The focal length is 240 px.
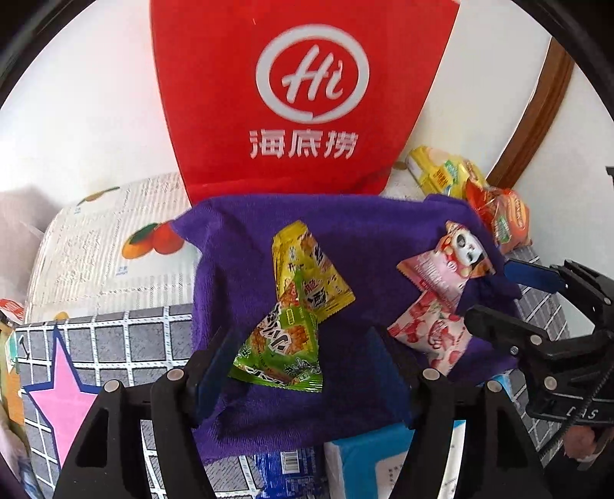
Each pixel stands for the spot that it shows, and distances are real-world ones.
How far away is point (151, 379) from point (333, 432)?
0.147 m

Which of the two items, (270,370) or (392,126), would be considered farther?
(392,126)

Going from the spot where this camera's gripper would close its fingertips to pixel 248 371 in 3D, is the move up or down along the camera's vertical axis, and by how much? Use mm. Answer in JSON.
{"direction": "down", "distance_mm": 37}

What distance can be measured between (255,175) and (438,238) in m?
0.225

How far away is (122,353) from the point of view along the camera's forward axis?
153 mm

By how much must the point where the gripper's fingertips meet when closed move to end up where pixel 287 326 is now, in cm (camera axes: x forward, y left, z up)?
(1.6, 0.9, -0.4)

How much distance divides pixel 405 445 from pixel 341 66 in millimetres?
254

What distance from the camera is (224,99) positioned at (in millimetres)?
133

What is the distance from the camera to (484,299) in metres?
0.226

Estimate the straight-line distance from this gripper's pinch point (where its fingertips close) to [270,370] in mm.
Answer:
42

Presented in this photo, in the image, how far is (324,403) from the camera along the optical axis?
0.157 metres

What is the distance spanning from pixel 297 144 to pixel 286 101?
0.144 ft

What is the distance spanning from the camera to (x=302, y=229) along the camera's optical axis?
15.9cm

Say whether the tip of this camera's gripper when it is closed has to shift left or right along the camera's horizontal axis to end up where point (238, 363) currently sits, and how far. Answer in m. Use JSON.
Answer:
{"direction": "left", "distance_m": 0.043}

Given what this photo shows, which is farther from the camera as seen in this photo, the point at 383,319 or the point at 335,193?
the point at 335,193

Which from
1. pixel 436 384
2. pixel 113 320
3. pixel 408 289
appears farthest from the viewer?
pixel 408 289

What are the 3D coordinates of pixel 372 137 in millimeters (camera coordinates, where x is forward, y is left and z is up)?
(188, -64, 119)

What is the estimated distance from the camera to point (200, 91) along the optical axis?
0.397 feet

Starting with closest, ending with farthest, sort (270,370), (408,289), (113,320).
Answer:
1. (270,370)
2. (113,320)
3. (408,289)

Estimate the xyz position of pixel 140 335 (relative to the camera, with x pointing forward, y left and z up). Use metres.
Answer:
(0.165, 0.142, -0.060)

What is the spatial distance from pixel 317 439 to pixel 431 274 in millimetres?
183

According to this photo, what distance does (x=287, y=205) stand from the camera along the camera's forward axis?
0.223 metres

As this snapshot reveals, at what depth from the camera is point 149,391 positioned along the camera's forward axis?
0.066m

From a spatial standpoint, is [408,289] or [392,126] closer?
[392,126]

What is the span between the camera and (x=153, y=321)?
174 mm

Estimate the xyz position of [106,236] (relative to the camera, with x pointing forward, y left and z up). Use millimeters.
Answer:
(214, 241, 37)

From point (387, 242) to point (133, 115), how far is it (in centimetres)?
34.7
